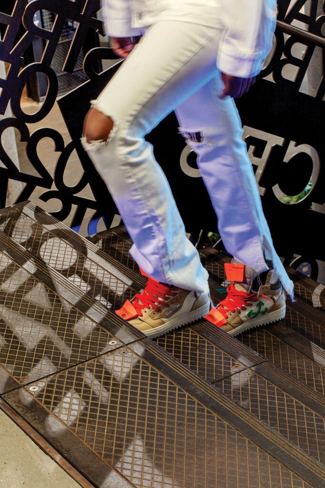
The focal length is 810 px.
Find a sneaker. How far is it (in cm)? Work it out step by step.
Location: (164, 308)
Endpoints: (117, 313), (209, 303)
Apparent span = sqrt((209 - 117)**2 + (313 - 303)**2) = 93 px
Actual span ~ 28.5 cm
Depth = focal length * actual span / apparent span = 810 * 28.5 / 93 = 248.2 cm
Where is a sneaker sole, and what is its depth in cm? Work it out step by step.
Location: (179, 321)
Endpoints: (147, 336), (209, 307)
Apparent span = sqrt((209 - 147)**2 + (336 - 307)**2) = 68 px
Actual span ~ 21.4 cm
Depth = focal length * actual span / apparent span = 810 * 21.4 / 68 = 254.9 cm
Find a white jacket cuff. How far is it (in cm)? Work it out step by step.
Location: (239, 64)
Endpoints: (217, 61), (262, 66)
Apparent span = sqrt((262 - 217)**2 + (66 - 61)**2) = 45 px
Actual span ~ 12.4 cm
Depth = focal length * actual span / apparent span = 810 * 12.4 / 45 = 223.2 cm
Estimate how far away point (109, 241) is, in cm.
314.4
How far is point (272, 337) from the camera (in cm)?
274.0
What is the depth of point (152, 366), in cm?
223.1
